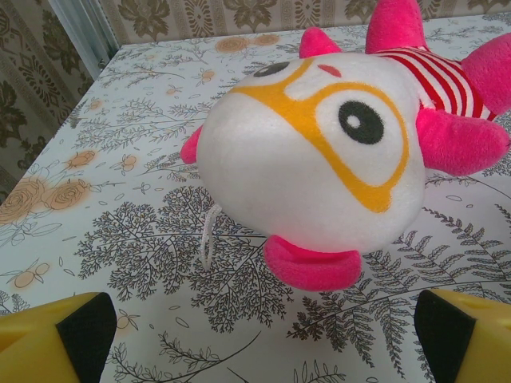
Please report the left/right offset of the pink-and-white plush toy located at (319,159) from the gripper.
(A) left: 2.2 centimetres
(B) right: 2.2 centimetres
(B) right: 2.2 centimetres
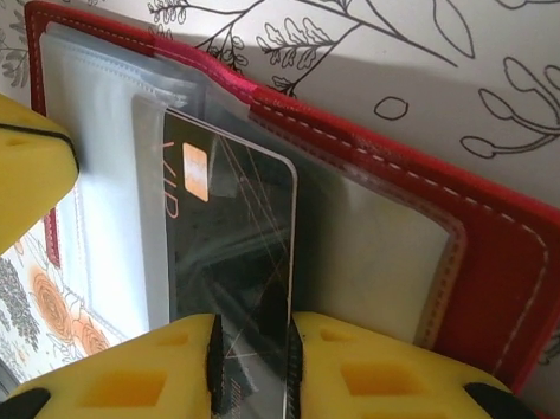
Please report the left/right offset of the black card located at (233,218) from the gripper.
Left: 0.4 centimetres
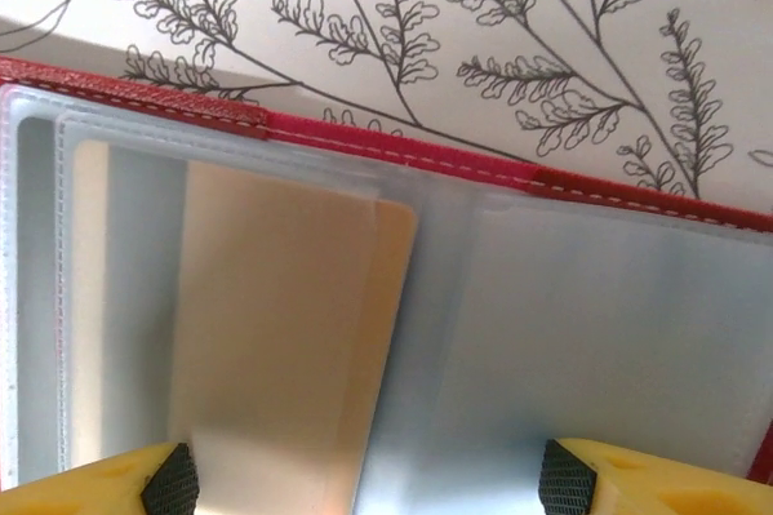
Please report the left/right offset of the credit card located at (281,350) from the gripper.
Left: 1.5 centimetres
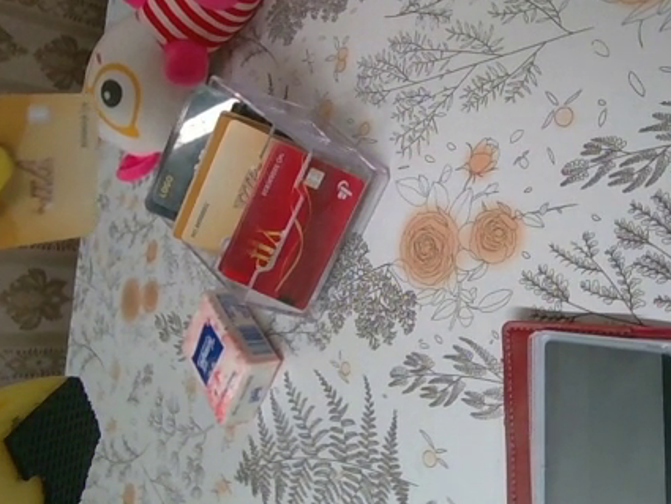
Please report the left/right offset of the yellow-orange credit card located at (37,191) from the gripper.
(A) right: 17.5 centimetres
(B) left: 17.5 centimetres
(B) left: 17.5 centimetres
